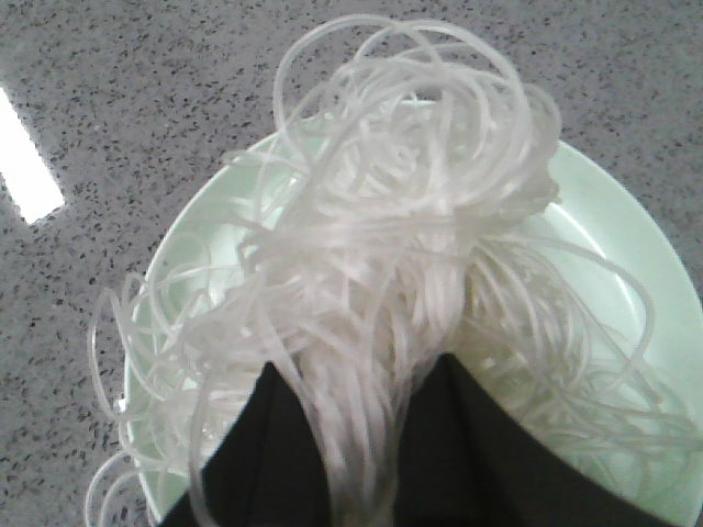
depth order the spot at (687, 300) vs the spot at (573, 71) - farther: the spot at (573, 71)
the spot at (31, 275)/the spot at (691, 334) farther from lens: the spot at (31, 275)
distance camera to the spot at (401, 235): 11.4 cm
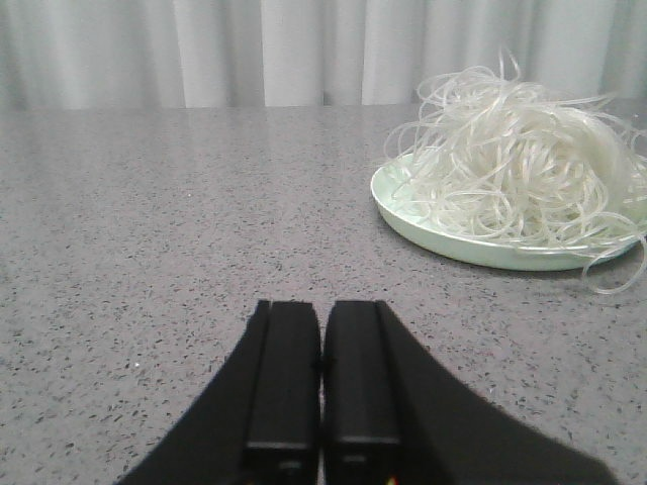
depth order the spot at (154, 229) vs the spot at (523, 18) - farther: the spot at (523, 18)
the spot at (518, 172)/the spot at (208, 196) farther from lens: the spot at (208, 196)
distance camera to the spot at (502, 156): 28.5 cm
